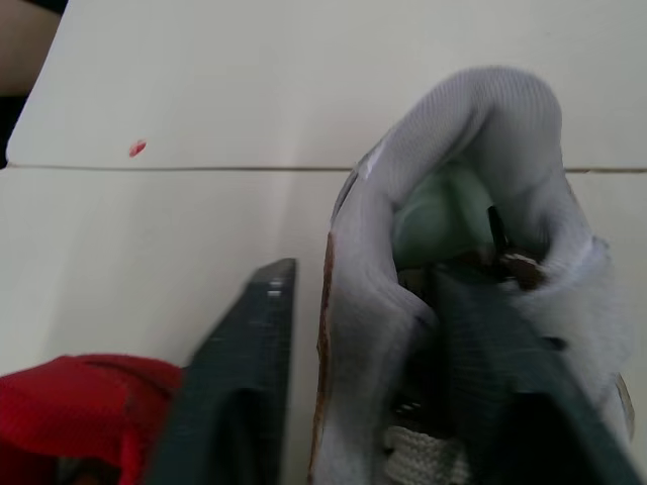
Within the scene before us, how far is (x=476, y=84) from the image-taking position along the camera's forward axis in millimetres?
78

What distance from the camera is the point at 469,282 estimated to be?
7.8cm

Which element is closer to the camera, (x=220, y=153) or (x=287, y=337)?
(x=287, y=337)

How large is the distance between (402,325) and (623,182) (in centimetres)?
9.6

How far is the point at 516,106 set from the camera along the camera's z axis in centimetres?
7.7

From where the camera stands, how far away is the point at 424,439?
0.234 feet

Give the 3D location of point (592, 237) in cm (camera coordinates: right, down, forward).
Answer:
(5.2, -0.1, 7.6)

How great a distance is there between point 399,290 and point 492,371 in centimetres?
2.1

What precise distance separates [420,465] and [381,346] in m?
0.02

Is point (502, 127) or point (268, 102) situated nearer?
point (502, 127)

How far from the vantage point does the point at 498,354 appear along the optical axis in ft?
0.20

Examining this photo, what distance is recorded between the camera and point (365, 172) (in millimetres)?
81

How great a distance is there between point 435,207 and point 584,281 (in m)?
0.04

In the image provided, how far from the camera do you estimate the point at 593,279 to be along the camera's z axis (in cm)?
7.2

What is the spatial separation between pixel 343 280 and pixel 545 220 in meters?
0.04

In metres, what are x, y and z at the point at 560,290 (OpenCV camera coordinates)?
(0.043, 0.009, 0.073)

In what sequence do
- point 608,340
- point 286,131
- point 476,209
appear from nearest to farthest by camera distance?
point 608,340 < point 476,209 < point 286,131

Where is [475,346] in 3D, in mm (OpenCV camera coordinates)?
(25, 17, 65)

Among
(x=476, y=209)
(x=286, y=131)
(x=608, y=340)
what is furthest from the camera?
(x=286, y=131)

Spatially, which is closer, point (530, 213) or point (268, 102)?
point (530, 213)

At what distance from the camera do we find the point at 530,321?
0.07 meters

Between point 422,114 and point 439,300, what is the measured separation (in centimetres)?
3.7

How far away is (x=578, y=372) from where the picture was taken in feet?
0.23
